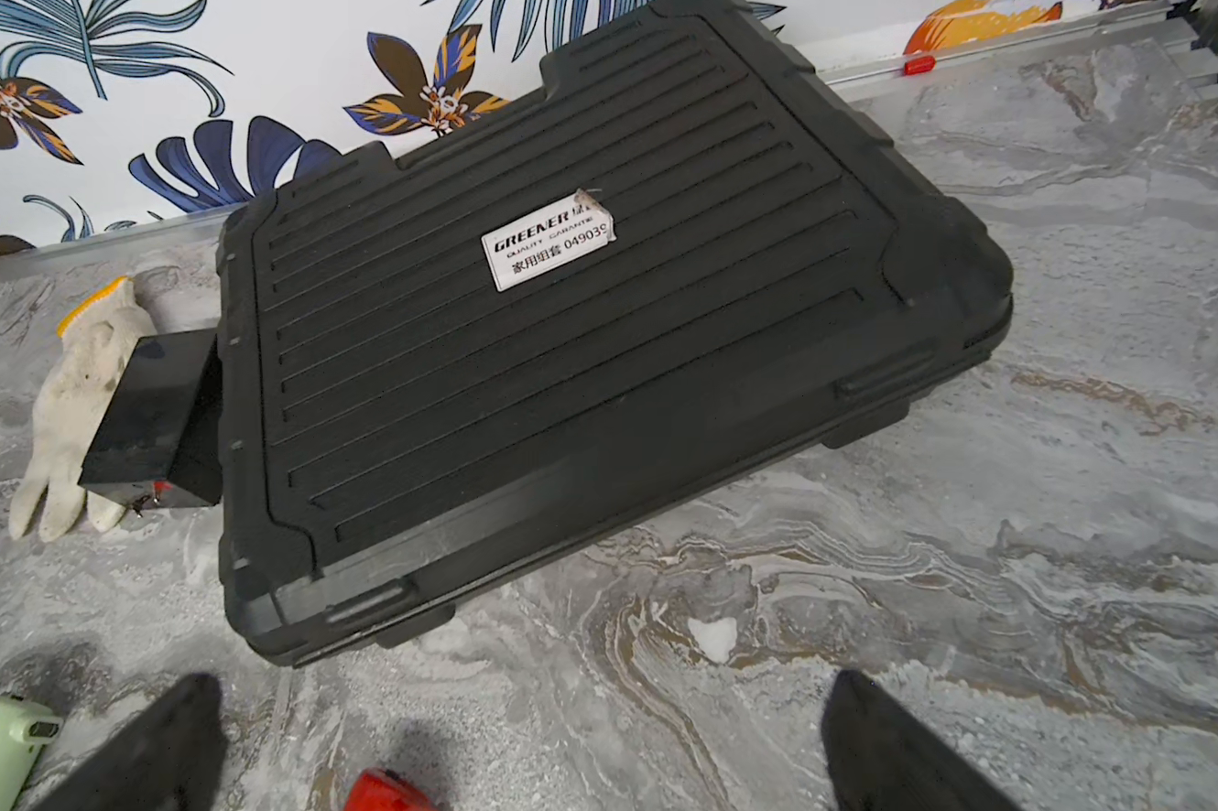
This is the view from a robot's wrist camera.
**What's your best estimate of how long the ribbed black plastic case is? Answer in cm. Return JSON.**
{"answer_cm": 34.9}

**Give the 3D distance separating the ribbed black plastic case seen at (453, 426) and the case label seen at (563, 231). Answer in cm. Return JSON.**
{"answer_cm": 11.0}

